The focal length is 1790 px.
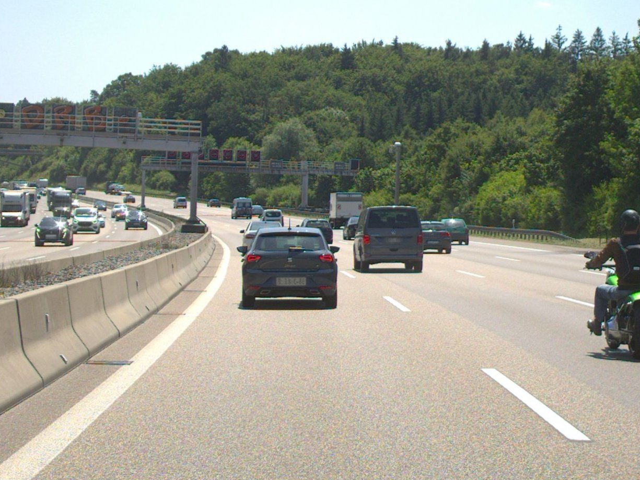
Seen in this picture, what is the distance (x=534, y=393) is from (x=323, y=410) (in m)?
2.21

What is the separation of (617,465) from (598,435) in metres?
1.52

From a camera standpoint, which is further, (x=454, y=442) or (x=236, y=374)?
(x=236, y=374)

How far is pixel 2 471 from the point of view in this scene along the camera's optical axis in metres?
10.7

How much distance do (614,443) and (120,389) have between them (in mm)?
5257

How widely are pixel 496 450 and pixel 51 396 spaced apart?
4854 millimetres

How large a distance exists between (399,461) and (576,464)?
1.10 meters

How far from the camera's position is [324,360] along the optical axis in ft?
62.6

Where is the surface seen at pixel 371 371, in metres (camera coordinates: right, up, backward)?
(0.51, -1.32, -17.98)

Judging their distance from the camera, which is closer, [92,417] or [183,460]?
[183,460]

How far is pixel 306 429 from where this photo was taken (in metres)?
13.0

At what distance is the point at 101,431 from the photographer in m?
12.9

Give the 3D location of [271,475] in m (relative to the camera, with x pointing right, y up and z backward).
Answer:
(-0.29, -1.39, -10.67)

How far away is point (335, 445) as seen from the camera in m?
12.1

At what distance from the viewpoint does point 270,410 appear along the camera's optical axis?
564 inches

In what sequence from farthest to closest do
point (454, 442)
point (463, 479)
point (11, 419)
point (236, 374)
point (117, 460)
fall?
point (236, 374) > point (11, 419) > point (454, 442) > point (117, 460) > point (463, 479)

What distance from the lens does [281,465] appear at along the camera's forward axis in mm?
11049

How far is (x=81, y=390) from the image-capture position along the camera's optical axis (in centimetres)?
1584

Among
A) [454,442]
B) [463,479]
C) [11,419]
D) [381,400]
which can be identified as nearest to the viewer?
[463,479]

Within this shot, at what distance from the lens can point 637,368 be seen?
18.2 meters

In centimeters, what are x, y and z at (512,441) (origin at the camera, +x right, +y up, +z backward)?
(131, -137, -1219)

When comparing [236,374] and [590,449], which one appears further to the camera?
[236,374]

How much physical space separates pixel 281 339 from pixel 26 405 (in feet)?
27.5
